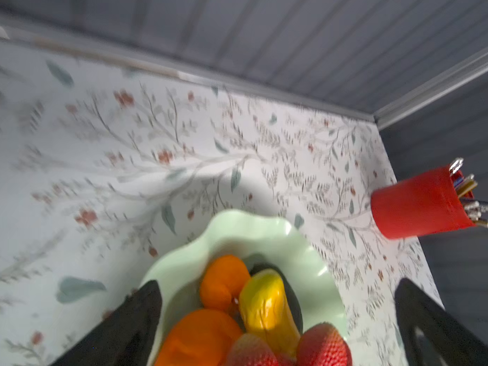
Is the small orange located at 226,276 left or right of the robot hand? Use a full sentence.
Horizontally, the small orange located at 226,276 is offset from the gripper to the left.
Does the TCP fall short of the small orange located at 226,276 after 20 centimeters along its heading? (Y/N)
N.
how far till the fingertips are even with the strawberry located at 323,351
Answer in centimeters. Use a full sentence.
In the gripper's forward direction, the gap from the tips to the strawberry located at 323,351 measures 3.0 centimeters.
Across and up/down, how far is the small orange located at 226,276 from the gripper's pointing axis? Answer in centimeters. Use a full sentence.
It's 4.6 centimeters left and 10.7 centimeters down in the gripper's frame.
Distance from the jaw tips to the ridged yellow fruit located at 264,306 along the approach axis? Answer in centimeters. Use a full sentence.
The remaining forward travel before the fingers are even with the ridged yellow fruit located at 264,306 is 6.2 centimeters.
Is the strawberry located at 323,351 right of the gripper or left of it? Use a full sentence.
To reach the strawberry located at 323,351, the hand has to go right.
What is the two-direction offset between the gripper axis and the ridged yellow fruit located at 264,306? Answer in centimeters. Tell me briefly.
You'd move 0.9 centimeters left and 10.2 centimeters down.
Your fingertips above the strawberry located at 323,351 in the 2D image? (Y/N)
Y.
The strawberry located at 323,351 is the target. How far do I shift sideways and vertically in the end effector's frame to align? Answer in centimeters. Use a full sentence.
It's 3.3 centimeters right and 10.1 centimeters down in the gripper's frame.
